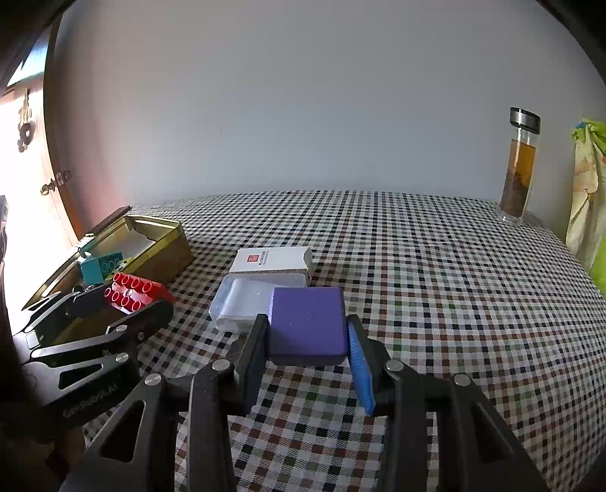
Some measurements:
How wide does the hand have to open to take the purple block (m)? approximately 0.04 m
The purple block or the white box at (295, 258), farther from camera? the white box
